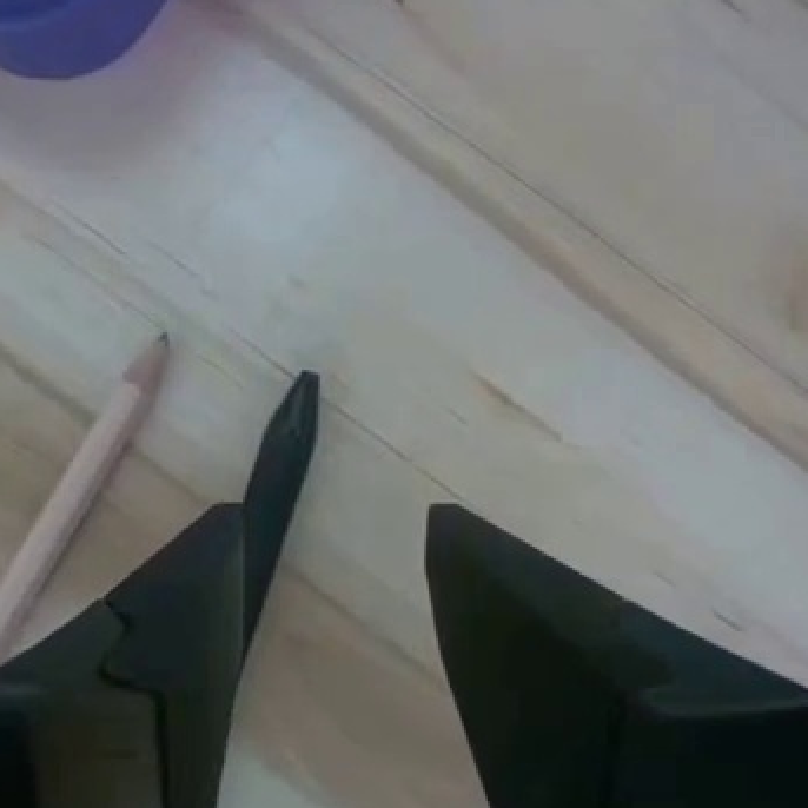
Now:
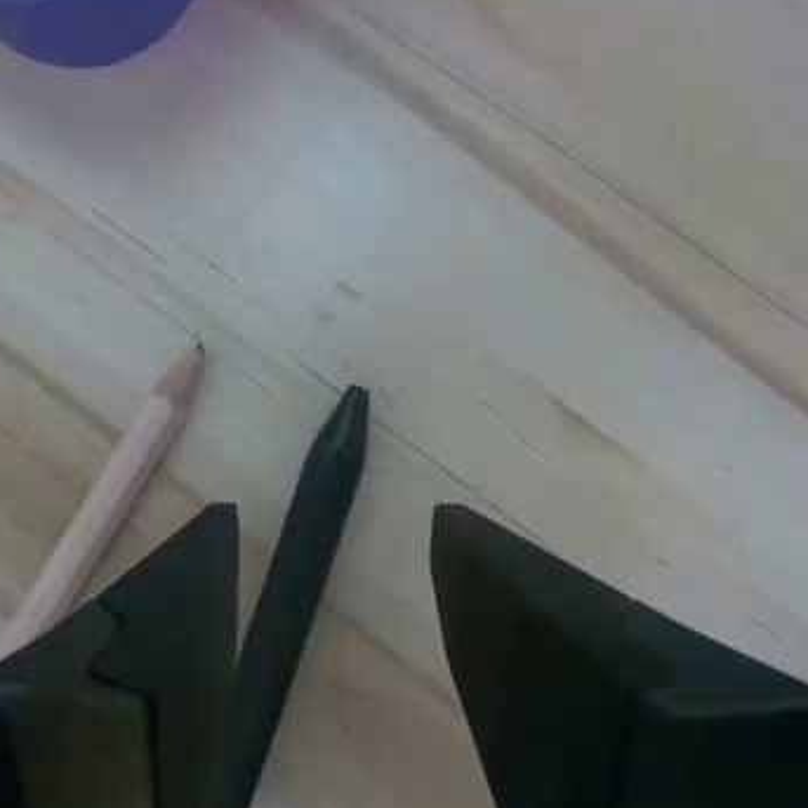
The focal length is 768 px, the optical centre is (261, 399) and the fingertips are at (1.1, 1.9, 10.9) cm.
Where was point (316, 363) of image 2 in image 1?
[271, 351]
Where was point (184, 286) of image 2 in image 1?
[150, 280]
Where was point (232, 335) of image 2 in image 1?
[193, 325]
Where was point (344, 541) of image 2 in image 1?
[298, 509]
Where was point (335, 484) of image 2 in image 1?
[290, 459]
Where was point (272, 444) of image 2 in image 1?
[231, 423]
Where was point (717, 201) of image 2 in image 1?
[625, 204]
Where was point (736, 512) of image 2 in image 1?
[643, 480]
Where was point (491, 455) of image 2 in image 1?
[427, 431]
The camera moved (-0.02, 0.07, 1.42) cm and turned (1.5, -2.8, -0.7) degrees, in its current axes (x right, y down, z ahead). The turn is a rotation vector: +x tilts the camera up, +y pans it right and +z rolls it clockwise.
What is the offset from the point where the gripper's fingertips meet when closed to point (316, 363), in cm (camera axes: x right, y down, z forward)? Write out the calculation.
In image 1: (271, 351)
Lens distortion: small
Corrected for the turn = (271, 351) rotated by (-1.5, 2.8, 0.7) degrees = (309, 371)
Disparity in y = 371 - 363 = 8 px, too small to triangulate
Depth by eye ≈ 13.8 cm
Right of the camera = (x - centre x) × depth / focal length = (316 - 261) × 13.8 / 768 = 1.0 cm
Down from the camera = (y - centre y) × depth / focal length = (363 - 399) × 13.8 / 768 = -0.6 cm
From the fingertips = (right, down, depth) - fingertips = (1.0, -0.6, 13.8) - (1.1, 1.9, 10.9) = (-0.1, -2.5, 2.9) cm
Between the fingers? no
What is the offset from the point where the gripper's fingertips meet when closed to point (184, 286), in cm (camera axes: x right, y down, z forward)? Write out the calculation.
In image 1: (150, 280)
Lens distortion: small
Corrected for the turn = (150, 280) rotated by (-1.5, 2.8, 0.7) degrees = (190, 300)
Disparity in y = 300 - 286 = 14 px
Pixels from centre = 300 - 399 = -99 px
Depth = (focal length × move down - pixels from centre × move ahead) / disparity = (768 × 0.07 - (-99) × 1.42) / 14 = (53.76 - (-140.58)) / 14 = 194.34 / 14 = 13.9 cm
Right of the camera = (x - centre x) × depth / focal length = (184 - 261) × 13.9 / 768 = -1.4 cm
Down from the camera = (y - centre y) × depth / focal length = (286 - 399) × 13.9 / 768 = -2.0 cm
From the fingertips = (right, down, depth) - fingertips = (-1.4, -2.0, 13.9) - (1.1, 1.9, 10.9) = (-2.5, -3.9, 3.0) cm
Between the fingers? no
